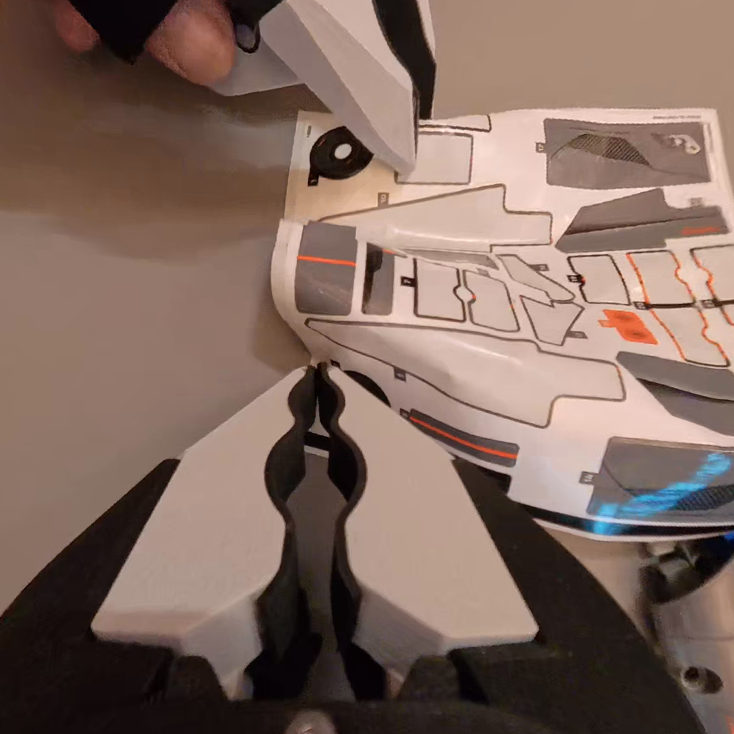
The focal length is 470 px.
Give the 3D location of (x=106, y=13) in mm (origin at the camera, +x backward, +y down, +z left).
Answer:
(-118, -85, 65)

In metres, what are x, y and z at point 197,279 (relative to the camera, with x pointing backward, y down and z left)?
(-0.160, -0.028, 0.059)

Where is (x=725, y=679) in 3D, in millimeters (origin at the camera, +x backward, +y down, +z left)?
(-129, 86, -95)

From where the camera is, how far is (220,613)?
2.37 inches

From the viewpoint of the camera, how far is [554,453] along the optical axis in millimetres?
123

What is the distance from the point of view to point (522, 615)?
6.6 cm

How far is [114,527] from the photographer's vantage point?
72 millimetres

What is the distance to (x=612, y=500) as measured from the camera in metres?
0.13

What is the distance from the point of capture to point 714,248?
6.76 inches

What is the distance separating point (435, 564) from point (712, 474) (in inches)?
3.48

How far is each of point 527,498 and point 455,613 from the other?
0.07 metres

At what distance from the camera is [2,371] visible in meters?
0.14

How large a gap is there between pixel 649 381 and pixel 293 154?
13.5 cm

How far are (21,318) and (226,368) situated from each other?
0.239ft

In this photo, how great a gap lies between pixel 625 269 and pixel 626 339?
0.04m

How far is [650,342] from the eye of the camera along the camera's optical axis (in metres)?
0.14

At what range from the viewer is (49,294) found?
0.503 feet
